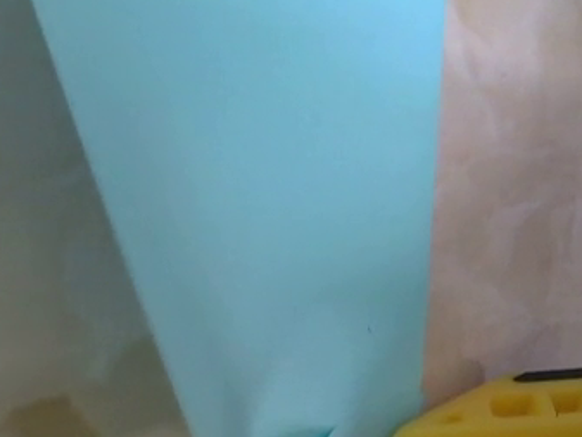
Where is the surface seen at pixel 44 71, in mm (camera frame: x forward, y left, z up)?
(94, 33, 19)

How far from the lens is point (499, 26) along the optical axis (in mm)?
151

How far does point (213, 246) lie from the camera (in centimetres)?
10.7

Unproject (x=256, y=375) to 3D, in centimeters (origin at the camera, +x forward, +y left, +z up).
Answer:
(11.1, 0.6, -2.6)

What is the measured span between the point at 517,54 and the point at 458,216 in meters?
0.040

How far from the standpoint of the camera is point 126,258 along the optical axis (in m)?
0.103

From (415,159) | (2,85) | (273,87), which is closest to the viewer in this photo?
(2,85)

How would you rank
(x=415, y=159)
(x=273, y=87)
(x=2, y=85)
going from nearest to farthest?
(x=2, y=85), (x=273, y=87), (x=415, y=159)

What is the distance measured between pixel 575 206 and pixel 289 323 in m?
0.102

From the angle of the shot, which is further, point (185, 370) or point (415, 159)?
point (415, 159)

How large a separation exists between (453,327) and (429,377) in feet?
0.042

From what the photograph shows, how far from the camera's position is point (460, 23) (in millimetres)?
143

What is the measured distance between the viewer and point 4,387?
0.094 metres

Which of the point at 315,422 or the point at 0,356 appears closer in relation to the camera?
the point at 0,356

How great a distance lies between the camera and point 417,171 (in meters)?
0.138

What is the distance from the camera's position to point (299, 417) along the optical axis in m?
0.115

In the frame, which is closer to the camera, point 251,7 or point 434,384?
point 251,7

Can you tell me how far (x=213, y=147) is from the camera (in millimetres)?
106

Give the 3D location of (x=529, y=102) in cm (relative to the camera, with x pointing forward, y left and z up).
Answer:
(16.1, -5.7, 2.7)

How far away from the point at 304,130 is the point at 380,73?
2.1 cm

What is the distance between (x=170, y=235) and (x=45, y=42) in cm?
3.1

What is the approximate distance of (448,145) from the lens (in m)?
0.145
